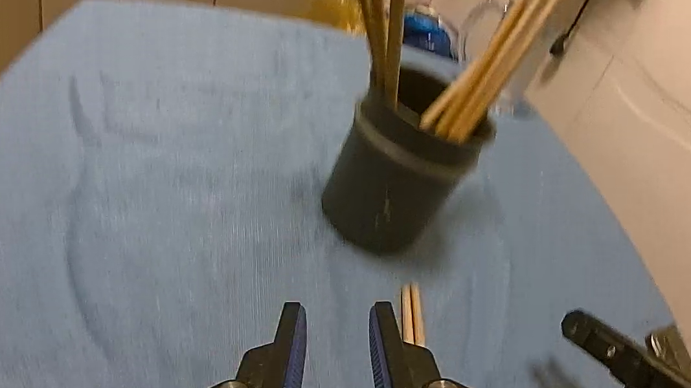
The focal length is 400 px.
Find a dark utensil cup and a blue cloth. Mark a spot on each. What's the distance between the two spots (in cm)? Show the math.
Dark utensil cup: pixel (394, 173), depth ~ 21.4 cm
Blue cloth: pixel (116, 226), depth ~ 20.6 cm
Difference in the image plane ~ 16.1 cm
Depth difference = 21.4 - 20.6 = 0.8 cm
Total distance = sqrt(difference in the image plane**2 + depth difference**2) = sqrt(16.1**2 + 0.8**2) = 16.1 cm
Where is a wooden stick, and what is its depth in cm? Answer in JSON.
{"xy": [394, 91], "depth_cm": 20.1}
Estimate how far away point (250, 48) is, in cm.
40.8
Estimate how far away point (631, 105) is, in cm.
51.1
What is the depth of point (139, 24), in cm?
38.4
